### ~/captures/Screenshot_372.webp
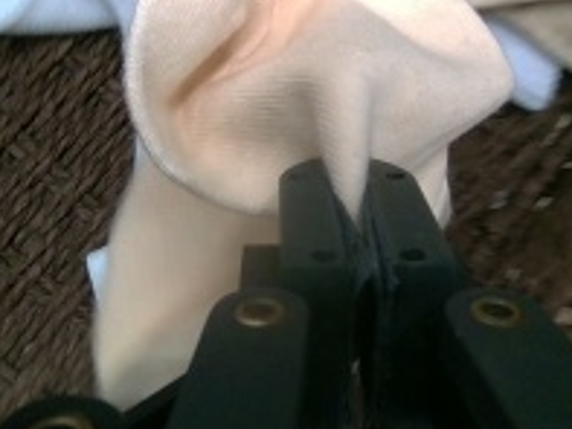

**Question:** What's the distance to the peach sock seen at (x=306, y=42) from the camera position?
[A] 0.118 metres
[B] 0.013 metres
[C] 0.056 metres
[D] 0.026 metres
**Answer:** A

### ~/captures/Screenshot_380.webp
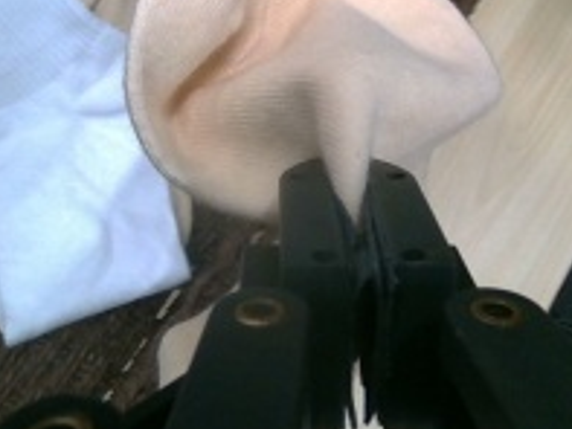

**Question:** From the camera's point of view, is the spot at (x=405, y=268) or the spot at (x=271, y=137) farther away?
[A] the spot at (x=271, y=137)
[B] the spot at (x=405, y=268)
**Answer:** A

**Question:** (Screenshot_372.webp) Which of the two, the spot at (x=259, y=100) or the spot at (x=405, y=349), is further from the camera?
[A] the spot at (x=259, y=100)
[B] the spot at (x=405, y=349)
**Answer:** A

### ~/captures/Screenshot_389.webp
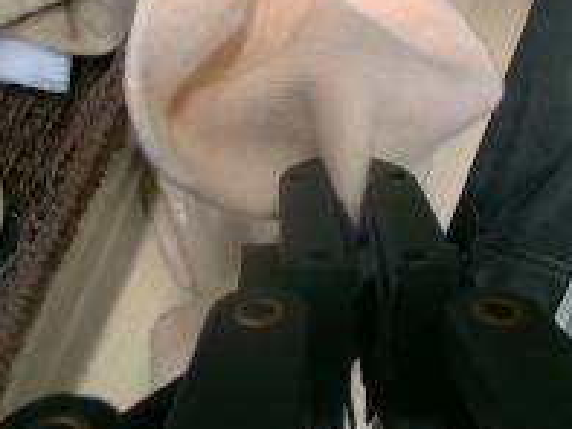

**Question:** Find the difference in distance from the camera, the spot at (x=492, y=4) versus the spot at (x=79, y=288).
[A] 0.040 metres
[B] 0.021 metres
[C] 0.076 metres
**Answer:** C

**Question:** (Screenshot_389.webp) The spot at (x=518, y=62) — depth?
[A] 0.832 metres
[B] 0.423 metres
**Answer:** B

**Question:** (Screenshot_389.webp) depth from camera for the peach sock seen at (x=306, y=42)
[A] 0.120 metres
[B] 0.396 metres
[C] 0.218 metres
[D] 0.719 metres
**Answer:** A

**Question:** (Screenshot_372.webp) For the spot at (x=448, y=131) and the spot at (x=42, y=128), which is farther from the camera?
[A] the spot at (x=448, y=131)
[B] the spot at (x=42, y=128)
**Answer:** B

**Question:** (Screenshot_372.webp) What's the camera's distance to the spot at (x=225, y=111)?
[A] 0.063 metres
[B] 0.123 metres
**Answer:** B

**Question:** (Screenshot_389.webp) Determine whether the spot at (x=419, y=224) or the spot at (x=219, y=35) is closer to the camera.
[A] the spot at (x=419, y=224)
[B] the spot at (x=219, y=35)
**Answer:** A

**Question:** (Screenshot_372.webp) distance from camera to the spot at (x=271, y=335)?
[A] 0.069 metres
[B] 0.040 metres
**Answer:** A

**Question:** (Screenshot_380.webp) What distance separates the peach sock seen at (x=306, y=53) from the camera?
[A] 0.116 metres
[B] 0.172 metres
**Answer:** A

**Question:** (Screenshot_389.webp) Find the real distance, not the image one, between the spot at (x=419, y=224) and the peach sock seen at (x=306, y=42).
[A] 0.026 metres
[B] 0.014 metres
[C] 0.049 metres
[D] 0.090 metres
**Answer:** C

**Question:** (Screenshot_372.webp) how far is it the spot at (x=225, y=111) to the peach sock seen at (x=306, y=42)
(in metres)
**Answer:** 0.021 metres

